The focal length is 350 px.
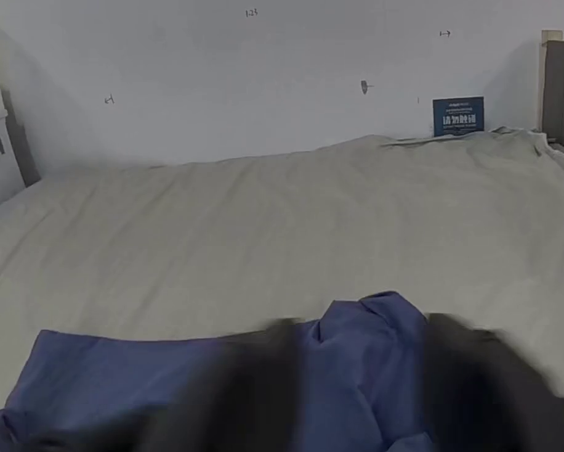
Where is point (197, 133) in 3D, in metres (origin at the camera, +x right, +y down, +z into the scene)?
(-0.317, -0.323, 1.235)

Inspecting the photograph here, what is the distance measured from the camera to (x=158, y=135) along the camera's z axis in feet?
4.184

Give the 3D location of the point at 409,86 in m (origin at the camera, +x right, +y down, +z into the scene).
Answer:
(0.397, -0.443, 1.000)

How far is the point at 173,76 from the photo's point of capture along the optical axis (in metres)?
1.146

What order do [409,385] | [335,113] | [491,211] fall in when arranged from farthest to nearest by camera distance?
[335,113] → [491,211] → [409,385]

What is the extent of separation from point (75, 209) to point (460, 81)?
128.4cm

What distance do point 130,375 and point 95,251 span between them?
400 mm

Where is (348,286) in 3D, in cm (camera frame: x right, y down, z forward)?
(9.6, 9.1, 51.2)

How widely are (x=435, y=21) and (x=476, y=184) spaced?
584 millimetres

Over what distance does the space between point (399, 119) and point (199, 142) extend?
720 mm

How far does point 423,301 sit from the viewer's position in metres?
0.447

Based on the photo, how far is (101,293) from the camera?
60.6 centimetres

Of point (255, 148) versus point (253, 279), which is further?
point (255, 148)

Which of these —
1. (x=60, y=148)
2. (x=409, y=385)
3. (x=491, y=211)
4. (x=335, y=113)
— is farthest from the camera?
(x=60, y=148)

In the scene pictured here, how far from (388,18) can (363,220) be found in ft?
2.254

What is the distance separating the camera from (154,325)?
1.710 ft

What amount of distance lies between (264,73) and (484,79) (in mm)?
733

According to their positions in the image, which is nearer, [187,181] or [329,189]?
[329,189]

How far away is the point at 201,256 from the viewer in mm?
663

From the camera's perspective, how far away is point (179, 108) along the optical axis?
1.202 m

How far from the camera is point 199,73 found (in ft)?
3.675

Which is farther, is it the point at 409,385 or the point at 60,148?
the point at 60,148

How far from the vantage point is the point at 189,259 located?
0.661 metres
